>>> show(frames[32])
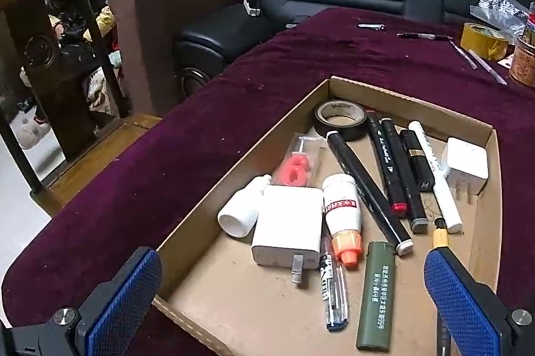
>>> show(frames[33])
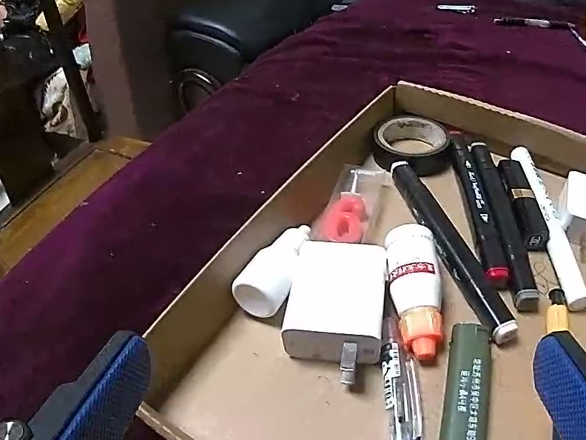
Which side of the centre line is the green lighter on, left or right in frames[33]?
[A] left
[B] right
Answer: B
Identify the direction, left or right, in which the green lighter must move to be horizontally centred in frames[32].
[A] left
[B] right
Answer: A
